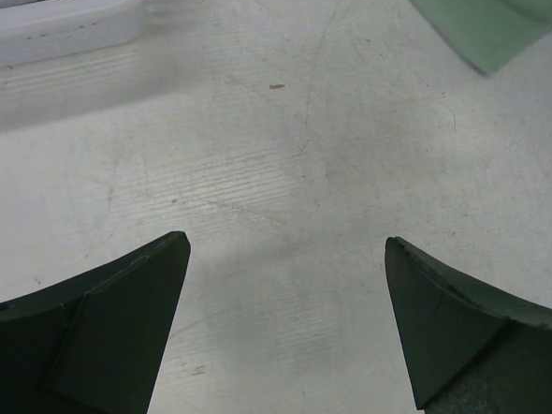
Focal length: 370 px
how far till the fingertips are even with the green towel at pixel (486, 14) About 26.5cm
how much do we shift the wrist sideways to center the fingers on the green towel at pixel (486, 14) Right by 17.5cm
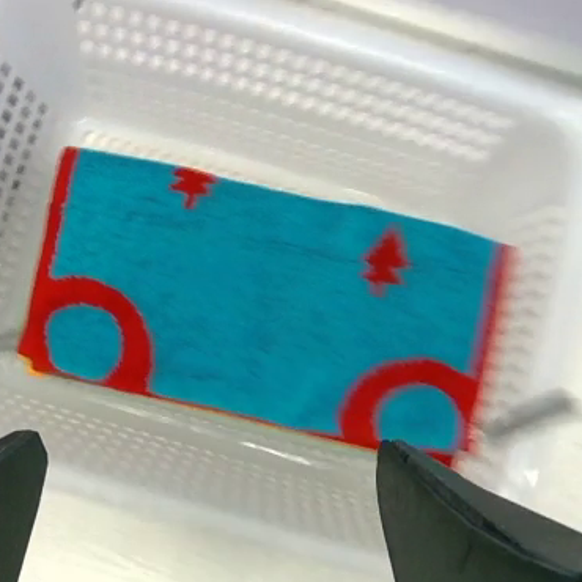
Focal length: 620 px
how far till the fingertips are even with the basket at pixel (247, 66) About 28.9cm
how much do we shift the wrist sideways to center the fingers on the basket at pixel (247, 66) Right by 1.2cm
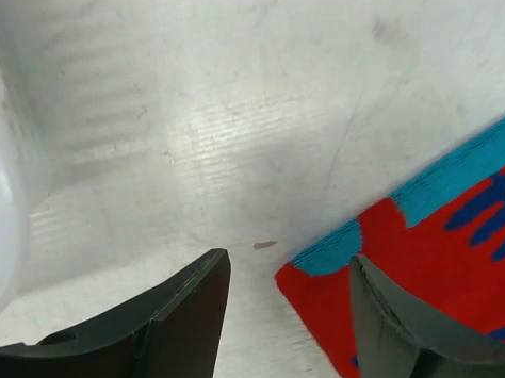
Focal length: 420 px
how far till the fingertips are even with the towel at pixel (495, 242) About 5.6cm
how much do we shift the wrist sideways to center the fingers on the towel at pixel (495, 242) Right by 11.3cm
